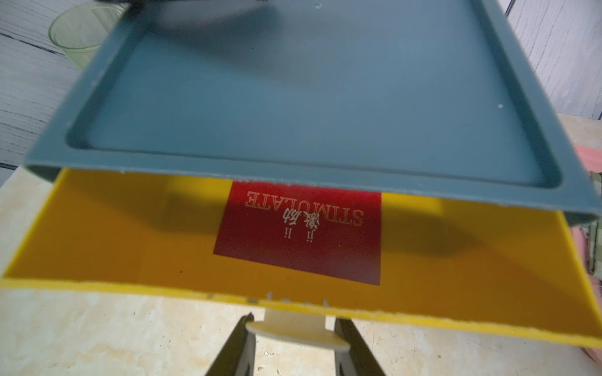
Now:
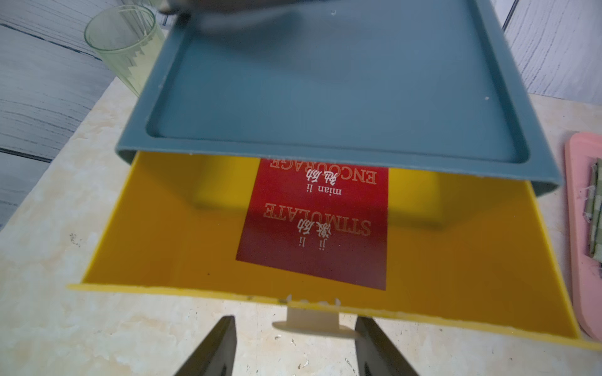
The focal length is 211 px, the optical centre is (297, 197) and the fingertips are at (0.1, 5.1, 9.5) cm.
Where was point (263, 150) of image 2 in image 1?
[219, 168]
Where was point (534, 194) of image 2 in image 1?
[567, 225]
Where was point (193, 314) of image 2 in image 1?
[166, 342]
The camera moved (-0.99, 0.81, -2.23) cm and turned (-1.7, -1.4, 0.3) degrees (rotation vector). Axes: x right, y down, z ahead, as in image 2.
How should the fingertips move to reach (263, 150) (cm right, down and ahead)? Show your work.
Same point in image 1: (219, 168)
Lens distortion: small
Without the rotation = (219, 168) rotated by (1.7, 1.4, -0.3) degrees = (224, 162)
Disparity in x = 224 - 263 = -39 px
Pixels from centre = 224 - 297 = -73 px
Depth = (focal length * move right - pixels from centre * move ahead) / disparity = (211 * (-0.99) - (-73) * (-2.23)) / (-39) = (-208.89 - 162.79) / (-39) = -371.68 / (-39) = 9.5 cm
Right of the camera = (x - centre x) * depth / focal length = (263 - 297) * 9.5 / 211 = -1.5 cm
Down from the camera = (y - centre y) * depth / focal length = (150 - 197) * 9.5 / 211 = -2.1 cm
Offset = (right, down, depth) - fingertips = (-1.5, -2.1, 9.5) - (0.1, 5.1, 9.5) = (-1.6, -7.2, 0.0) cm
Between the fingers? no
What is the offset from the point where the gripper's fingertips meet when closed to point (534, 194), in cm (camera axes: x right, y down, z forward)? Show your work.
Same point in image 1: (567, 225)
Lens distortion: small
Without the rotation = (567, 225) rotated by (1.7, 1.4, -0.3) degrees = (580, 218)
Disparity in x = 580 - 534 = 46 px
Pixels from centre = 580 - 297 = 283 px
Depth = (focal length * move right - pixels from centre * move ahead) / disparity = (211 * (-0.99) - 283 * (-2.23)) / 46 = (-208.89 - (-631.09)) / 46 = 422.2 / 46 = 9.2 cm
Right of the camera = (x - centre x) * depth / focal length = (534 - 297) * 9.2 / 211 = 10.3 cm
Down from the camera = (y - centre y) * depth / focal length = (194 - 197) * 9.2 / 211 = -0.1 cm
Offset = (right, down, depth) - fingertips = (10.3, -0.1, 9.2) - (0.1, 5.1, 9.5) = (10.2, -5.2, -0.3) cm
Between the fingers? no
